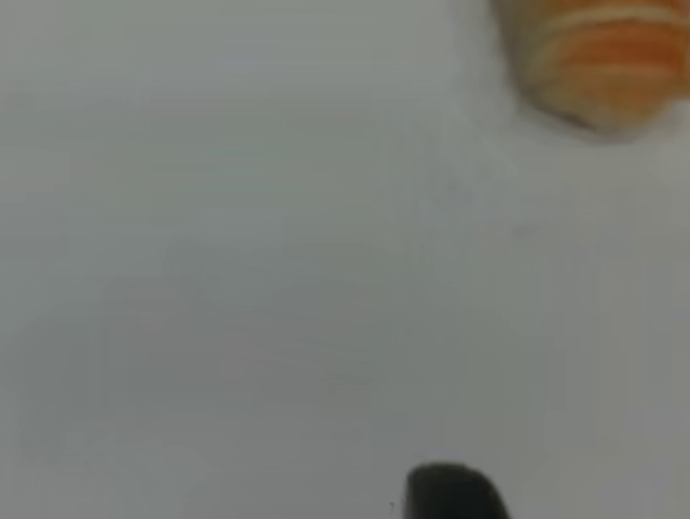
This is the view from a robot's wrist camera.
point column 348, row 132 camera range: 49.5 cm
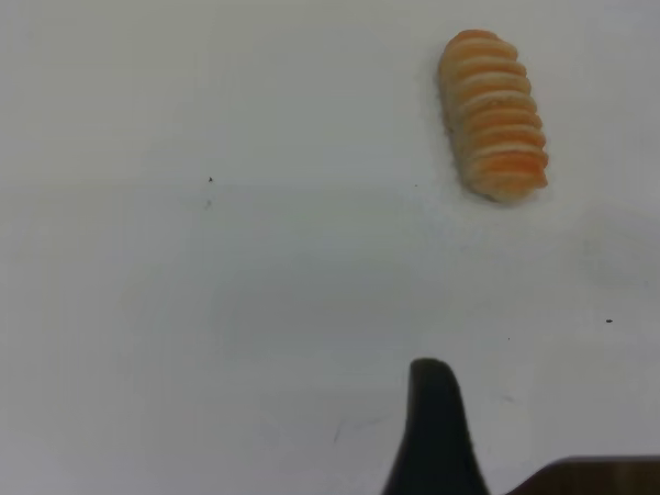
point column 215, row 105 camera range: 53.0 cm
